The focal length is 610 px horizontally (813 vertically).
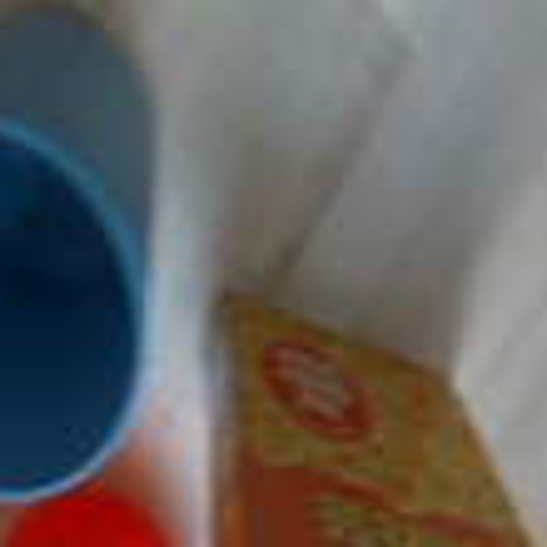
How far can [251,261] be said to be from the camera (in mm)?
274

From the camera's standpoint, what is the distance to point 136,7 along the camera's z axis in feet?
0.777

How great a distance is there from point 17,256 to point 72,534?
9.3cm

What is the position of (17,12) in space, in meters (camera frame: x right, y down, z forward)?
(-0.097, -0.074, 0.232)

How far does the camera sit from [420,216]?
0.895ft

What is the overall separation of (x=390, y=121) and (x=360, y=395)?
87 mm

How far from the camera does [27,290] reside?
0.797 feet

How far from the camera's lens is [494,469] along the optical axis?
0.259 m

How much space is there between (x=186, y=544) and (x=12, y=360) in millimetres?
140

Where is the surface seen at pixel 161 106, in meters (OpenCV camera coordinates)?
(-0.046, -0.051, 0.249)

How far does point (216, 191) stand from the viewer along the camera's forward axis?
0.862 ft

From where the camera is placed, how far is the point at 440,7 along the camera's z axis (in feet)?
0.803

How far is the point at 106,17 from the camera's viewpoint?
237 mm

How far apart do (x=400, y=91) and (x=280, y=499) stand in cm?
13.4

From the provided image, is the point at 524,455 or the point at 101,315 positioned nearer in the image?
the point at 101,315

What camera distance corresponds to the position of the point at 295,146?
25.9 cm

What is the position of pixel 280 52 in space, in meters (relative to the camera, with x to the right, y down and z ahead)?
(0.003, -0.066, 0.246)

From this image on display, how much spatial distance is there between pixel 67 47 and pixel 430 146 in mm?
148

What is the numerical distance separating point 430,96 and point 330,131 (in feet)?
0.138

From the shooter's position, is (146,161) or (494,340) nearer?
(146,161)
